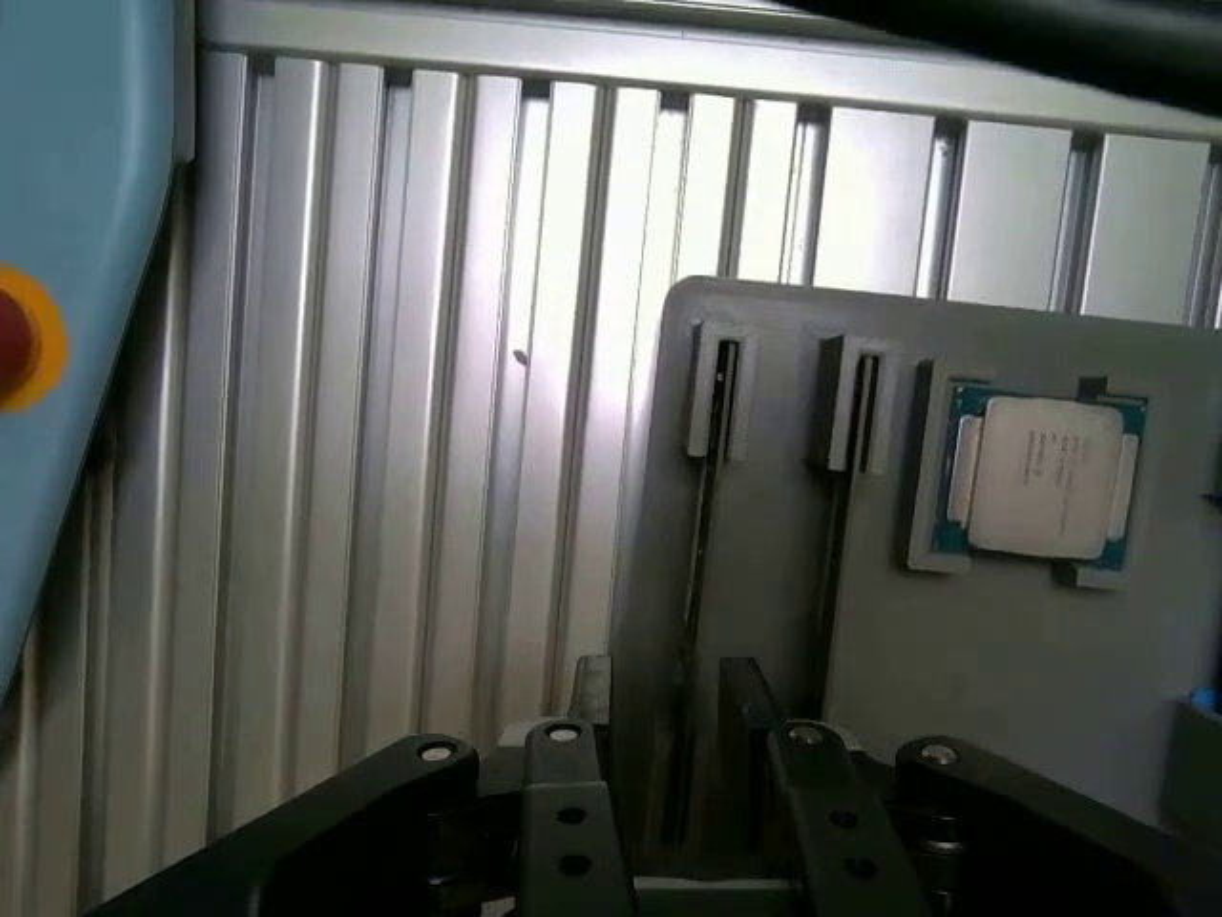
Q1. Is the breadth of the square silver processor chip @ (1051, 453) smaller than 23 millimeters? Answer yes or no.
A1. no

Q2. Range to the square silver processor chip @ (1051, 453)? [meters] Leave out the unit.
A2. 0.199

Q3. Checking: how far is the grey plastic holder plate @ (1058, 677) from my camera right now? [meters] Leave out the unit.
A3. 0.218

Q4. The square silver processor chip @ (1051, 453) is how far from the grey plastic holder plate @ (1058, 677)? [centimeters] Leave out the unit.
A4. 6.9

